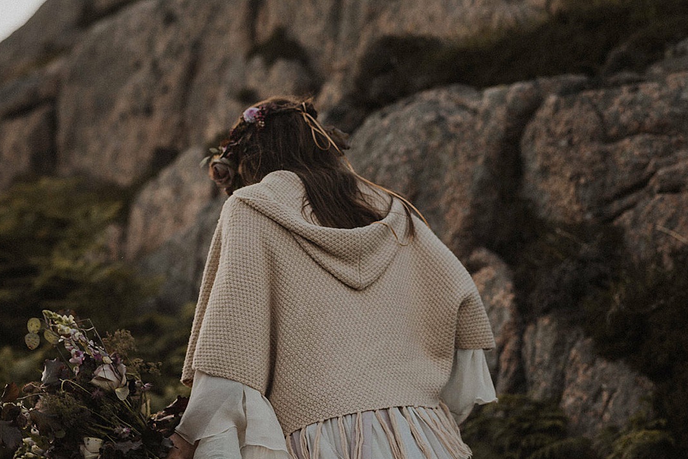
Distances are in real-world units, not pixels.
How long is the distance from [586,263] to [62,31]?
15.5m

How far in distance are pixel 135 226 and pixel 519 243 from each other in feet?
23.2

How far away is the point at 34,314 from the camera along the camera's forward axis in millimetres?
8640

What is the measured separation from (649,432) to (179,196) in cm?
822

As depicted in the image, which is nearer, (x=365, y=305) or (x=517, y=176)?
(x=365, y=305)

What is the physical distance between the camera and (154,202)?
12155 millimetres

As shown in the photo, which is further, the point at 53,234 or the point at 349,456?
the point at 53,234

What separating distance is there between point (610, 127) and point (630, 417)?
2.39m

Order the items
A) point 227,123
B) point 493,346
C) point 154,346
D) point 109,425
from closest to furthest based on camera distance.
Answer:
point 109,425 < point 493,346 < point 154,346 < point 227,123

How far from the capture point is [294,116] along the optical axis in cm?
385

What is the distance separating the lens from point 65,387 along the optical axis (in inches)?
124

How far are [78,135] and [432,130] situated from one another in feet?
33.2

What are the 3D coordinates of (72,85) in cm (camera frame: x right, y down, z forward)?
(-529, -282, 1617)

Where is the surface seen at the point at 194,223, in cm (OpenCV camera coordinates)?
(-171, -7, 963)

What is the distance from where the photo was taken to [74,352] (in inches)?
123

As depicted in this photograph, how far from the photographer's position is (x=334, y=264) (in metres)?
3.38

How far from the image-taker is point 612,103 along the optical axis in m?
6.74

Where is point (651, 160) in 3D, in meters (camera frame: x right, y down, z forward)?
(2.23, -0.51, 6.37)

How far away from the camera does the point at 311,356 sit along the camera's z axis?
10.9 feet

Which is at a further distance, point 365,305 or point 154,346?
point 154,346

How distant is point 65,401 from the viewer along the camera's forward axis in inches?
119

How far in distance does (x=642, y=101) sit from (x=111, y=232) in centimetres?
814

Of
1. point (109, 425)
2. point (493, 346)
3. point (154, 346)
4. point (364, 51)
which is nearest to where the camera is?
point (109, 425)
